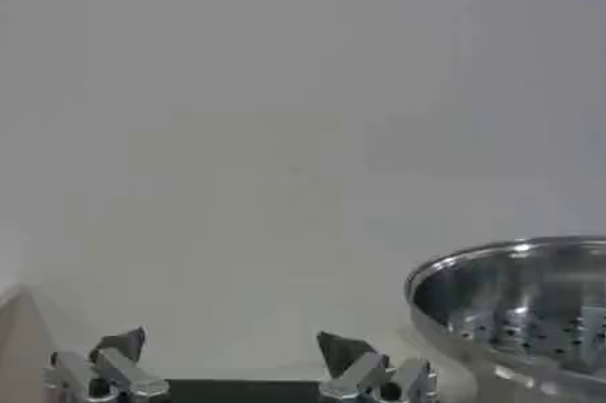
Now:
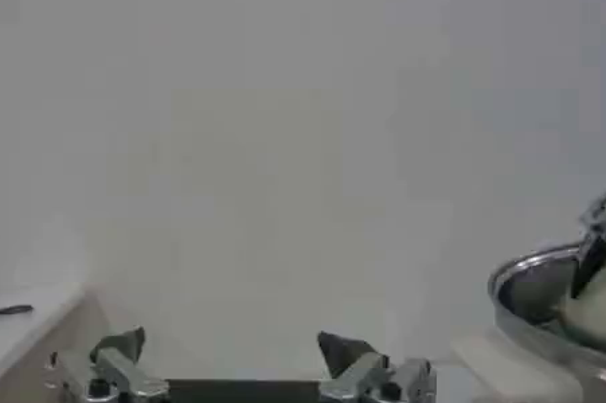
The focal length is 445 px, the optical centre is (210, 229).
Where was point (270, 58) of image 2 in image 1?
[212, 56]
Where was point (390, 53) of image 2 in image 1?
[329, 57]
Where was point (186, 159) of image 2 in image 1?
[126, 154]
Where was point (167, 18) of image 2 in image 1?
[108, 9]
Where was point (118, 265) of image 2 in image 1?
[55, 262]
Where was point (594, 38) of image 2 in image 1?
[512, 55]
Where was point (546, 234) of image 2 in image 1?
[469, 237]
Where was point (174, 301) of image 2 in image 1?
[112, 299]
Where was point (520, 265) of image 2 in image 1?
[436, 265]
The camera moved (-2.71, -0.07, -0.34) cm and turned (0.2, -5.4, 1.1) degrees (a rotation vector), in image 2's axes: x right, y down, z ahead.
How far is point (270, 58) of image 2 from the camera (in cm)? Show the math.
Match in image 1: (212, 56)
Lens distortion: small
With the camera's turn undone = (212, 56) rotated by (-0.2, 5.4, -1.1) degrees = (251, 57)
Parallax in x = 251 - 270 = -19 px
Pixels from centre = 251 - 210 = 41 px
Depth = (focal length · move right - pixels from centre · move ahead) / parallax = (445 · (-2.71) - 41 · (-0.34)) / (-19) = (-1205.95 - (-13.94)) / (-19) = -1192.01 / (-19) = 62.7 cm
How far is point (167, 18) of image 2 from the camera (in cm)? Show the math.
Match in image 1: (108, 9)
Lens distortion: small
With the camera's turn undone = (108, 9) rotated by (-0.2, 5.4, -1.1) degrees = (147, 16)
Parallax in x = 147 - 167 = -20 px
Pixels from centre = 147 - 210 = -63 px
Depth = (focal length · move right - pixels from centre · move ahead) / parallax = (445 · (-2.71) - (-63) · (-0.34)) / (-20) = (-1205.95 - 21.42) / (-20) = -1227.37 / (-20) = 61.4 cm
